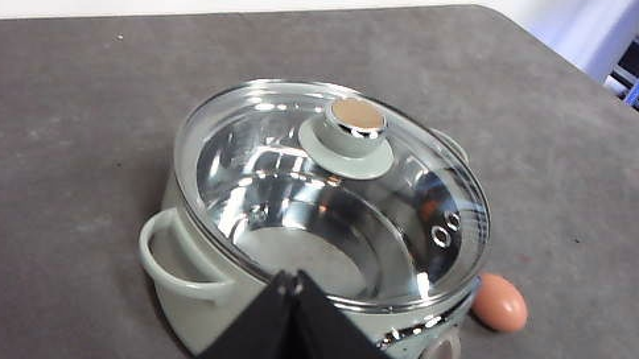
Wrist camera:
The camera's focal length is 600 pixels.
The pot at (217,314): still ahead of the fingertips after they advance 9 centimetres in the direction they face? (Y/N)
Y
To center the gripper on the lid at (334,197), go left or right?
In this image, the lid at (334,197) sits on the gripper's right.
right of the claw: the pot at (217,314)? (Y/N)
N
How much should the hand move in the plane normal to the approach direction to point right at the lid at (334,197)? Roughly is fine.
Aligning the claw with the lid at (334,197) in the gripper's own frame takes 4 centimetres to the right and 15 centimetres down.
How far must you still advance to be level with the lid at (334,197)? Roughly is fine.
The gripper's remaining advance to be level with the lid at (334,197) is 39 centimetres.
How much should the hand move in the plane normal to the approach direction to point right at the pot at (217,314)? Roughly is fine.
To center the pot at (217,314) on the tool axis, the gripper moves 5 centimetres to the left and 15 centimetres down.
